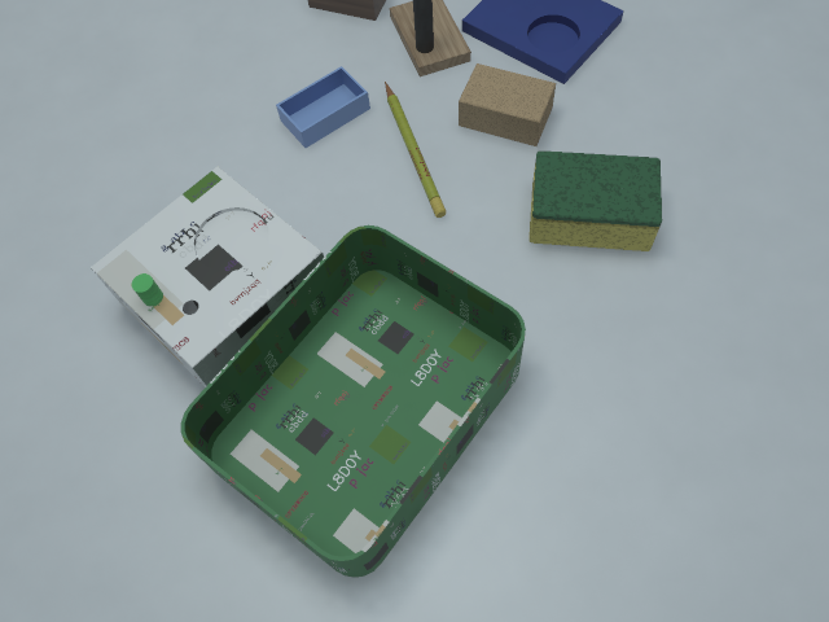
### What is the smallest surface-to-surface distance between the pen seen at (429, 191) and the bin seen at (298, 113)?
0.015m

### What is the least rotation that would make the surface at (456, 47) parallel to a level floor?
1 deg

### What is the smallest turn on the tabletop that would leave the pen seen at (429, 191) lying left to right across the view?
72 deg

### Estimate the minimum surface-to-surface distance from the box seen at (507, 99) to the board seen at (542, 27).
0.029m

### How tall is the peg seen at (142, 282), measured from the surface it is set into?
0.020m

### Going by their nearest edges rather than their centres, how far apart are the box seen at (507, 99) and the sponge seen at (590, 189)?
0.035m

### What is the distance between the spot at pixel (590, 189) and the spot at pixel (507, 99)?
0.114m

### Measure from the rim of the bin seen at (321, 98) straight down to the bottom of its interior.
0.018m

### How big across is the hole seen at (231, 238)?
0.054m

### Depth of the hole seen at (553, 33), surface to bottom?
0.009m

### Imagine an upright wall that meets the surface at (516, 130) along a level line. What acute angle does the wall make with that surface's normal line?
90 deg

